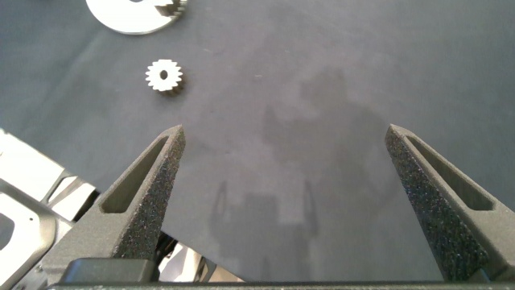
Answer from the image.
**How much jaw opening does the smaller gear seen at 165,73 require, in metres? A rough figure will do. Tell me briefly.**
Side to side, the width of the smaller gear seen at 165,73 is about 0.04 metres.

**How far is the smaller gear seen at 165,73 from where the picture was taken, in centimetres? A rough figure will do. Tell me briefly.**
Looking through the camera, the smaller gear seen at 165,73 is about 33 centimetres away.

